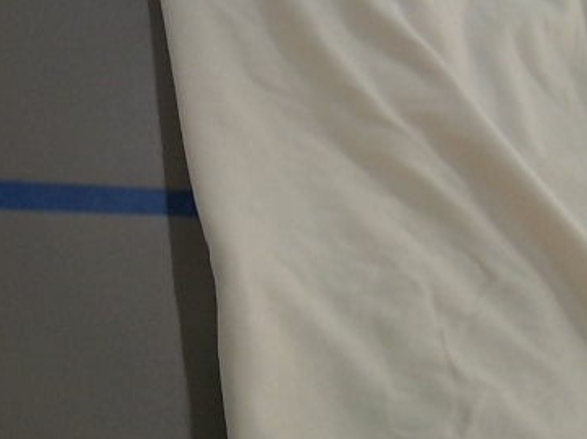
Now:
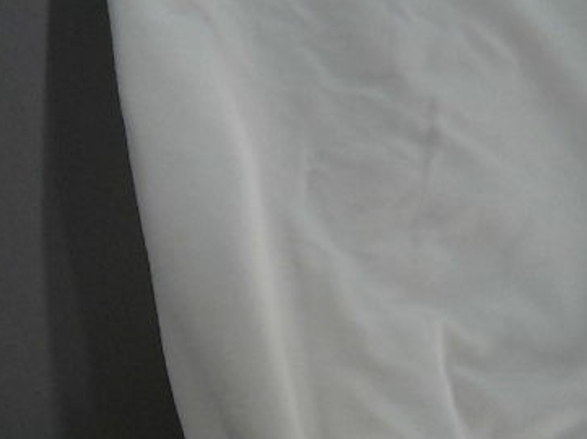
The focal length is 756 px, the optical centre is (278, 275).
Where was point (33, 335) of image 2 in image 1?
out of view
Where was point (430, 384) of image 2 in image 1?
out of view
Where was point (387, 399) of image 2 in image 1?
out of view
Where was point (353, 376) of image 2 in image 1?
out of view
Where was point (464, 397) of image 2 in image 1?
out of view
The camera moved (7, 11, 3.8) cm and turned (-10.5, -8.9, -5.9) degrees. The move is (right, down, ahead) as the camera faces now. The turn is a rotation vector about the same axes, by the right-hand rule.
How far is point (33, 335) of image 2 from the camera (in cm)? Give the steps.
Match in image 1: out of view, so can't triangulate
Depth ≈ 18.2 cm
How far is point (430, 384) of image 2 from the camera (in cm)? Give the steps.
Match in image 1: out of view, so can't triangulate
Depth ≈ 19.6 cm
